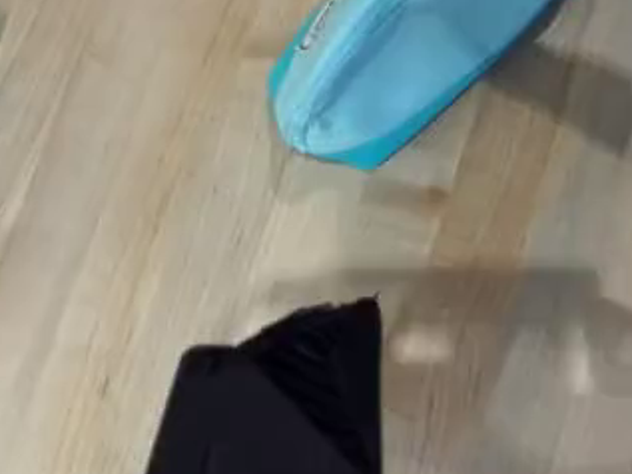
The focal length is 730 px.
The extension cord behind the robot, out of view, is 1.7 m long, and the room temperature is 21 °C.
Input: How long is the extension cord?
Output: 1.7 m
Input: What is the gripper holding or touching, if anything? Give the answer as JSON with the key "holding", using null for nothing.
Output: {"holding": null}
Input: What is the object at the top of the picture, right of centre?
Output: It is a smooth, rounded item with some dark lettering on its side, possibly a pouch or case.
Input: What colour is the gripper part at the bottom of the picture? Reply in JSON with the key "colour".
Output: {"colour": "black"}
Input: Could you work out the distance between the table near (x=92, y=357) and the spot at (x=571, y=224)? (Unit: millimeters) Reply in plain English.
Output: The distance separating the table near (x=92, y=357) and the spot at (x=571, y=224) is roughly 268 mm.
Input: Tell me the distance between the camera and the table near (x=92, y=357). (Unit: millimeters) Reply in plain English.
Output: Relative to the camera, the table near (x=92, y=357) sits at a depth of 405 mm.
